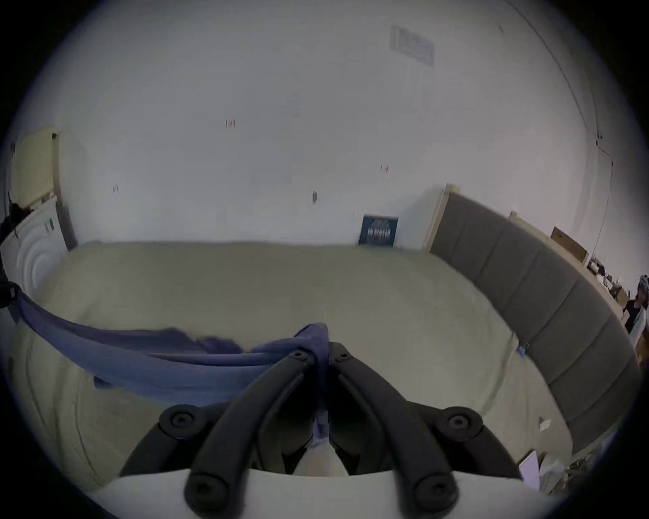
the surface at (201, 141) vs the surface at (412, 359) farther: the surface at (201, 141)
camera-to-surface at (422, 273) distance: 66 cm
the surface at (386, 312) camera range: 48 cm
measured depth of the surface at (389, 245): 89 cm
greater camera distance (the surface at (297, 279), the surface at (282, 394)): the surface at (297, 279)
